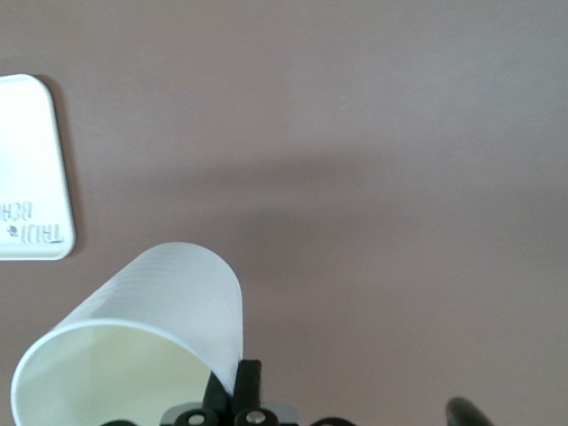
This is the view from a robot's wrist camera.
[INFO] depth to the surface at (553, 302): 42.5 cm
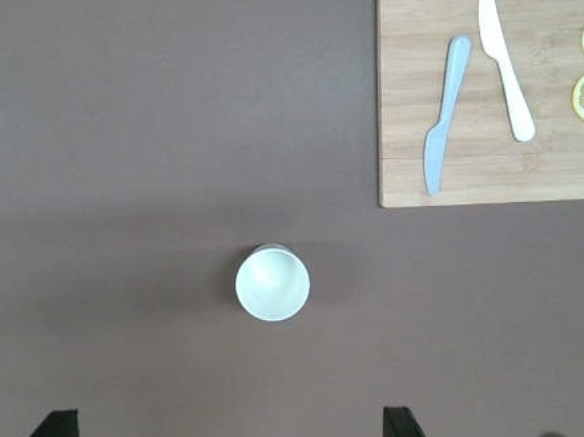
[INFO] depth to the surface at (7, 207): 58.4 cm
